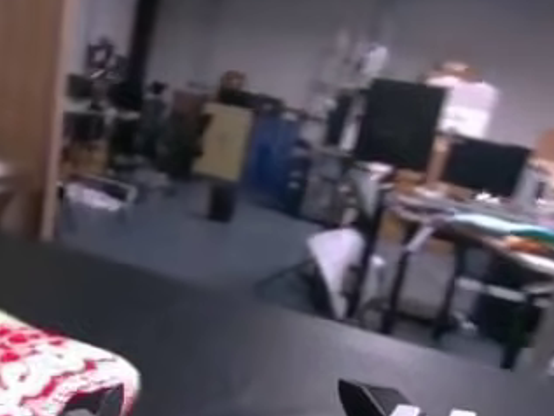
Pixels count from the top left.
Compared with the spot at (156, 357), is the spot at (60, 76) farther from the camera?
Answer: Yes.
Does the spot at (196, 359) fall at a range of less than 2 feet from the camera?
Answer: Yes.
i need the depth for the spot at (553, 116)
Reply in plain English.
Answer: The depth of the spot at (553, 116) is 22.5 feet.
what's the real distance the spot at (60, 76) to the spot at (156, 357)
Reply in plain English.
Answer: The estimated distance from the spot at (156, 357) to the spot at (60, 76) is 4.3 feet.
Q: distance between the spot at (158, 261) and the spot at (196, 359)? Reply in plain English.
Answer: The spot at (158, 261) and the spot at (196, 359) are 10.2 feet apart.
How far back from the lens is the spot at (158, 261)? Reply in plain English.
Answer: From where the picture was taken, the spot at (158, 261) is about 11.4 feet away.
